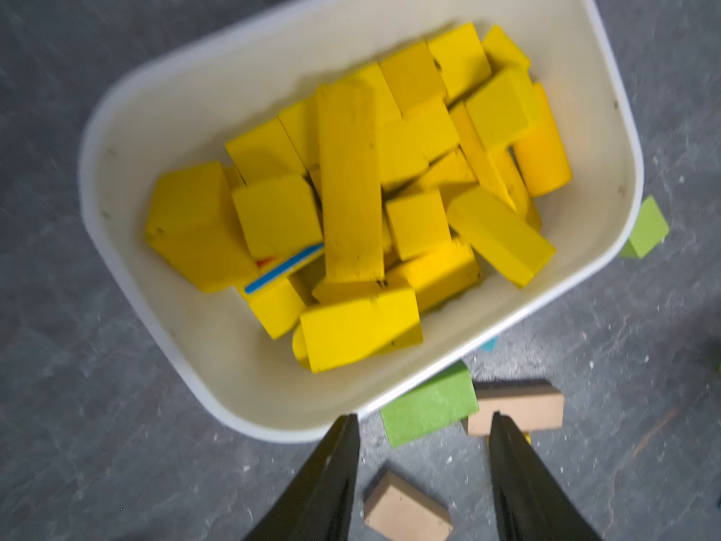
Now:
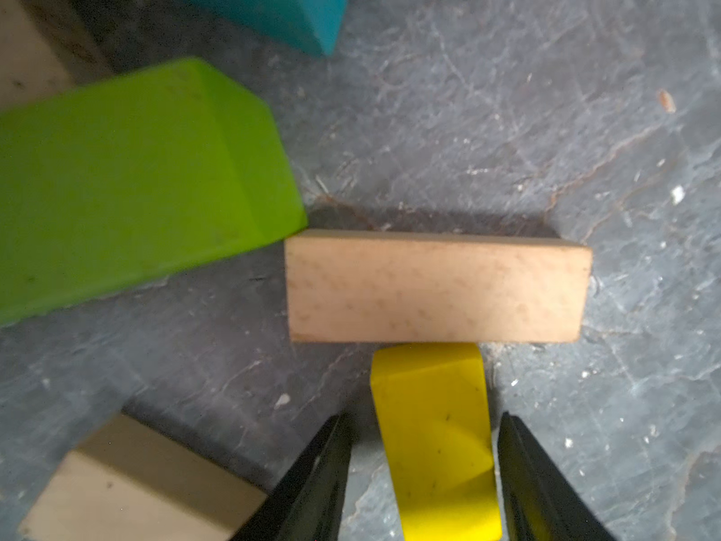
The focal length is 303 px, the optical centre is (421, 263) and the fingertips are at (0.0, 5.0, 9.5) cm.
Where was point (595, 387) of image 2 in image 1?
[570, 443]
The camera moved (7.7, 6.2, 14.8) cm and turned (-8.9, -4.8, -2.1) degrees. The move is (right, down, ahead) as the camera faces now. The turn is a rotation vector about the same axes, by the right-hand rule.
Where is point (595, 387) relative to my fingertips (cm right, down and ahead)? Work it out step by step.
In image 1: (570, 443)
Lens distortion: small, but non-square pixels can throw off triangulation
Depth ≈ 9.8 cm
Right of the camera ≈ 5.6 cm
Down from the camera ≈ 3.8 cm
From the fingertips = (right, down, depth) - fingertips = (5.6, 3.8, 9.8) - (0.0, 5.0, 9.5) = (5.6, -1.2, 0.3) cm
Is that point where the fingertips would close? no
